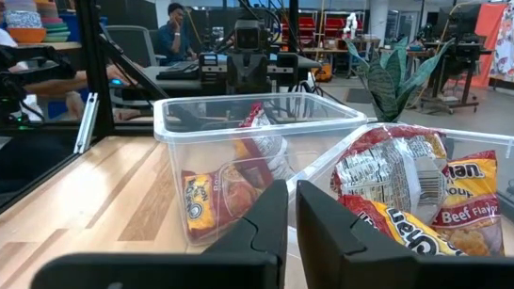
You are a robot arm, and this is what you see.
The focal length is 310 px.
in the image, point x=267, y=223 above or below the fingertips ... Below.
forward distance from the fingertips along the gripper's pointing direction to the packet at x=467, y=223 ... 12.2 centimetres.
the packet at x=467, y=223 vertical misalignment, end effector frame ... 10.1 centimetres down.
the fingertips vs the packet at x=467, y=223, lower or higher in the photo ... Higher.
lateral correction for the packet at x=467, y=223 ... 16.4 centimetres to the right.
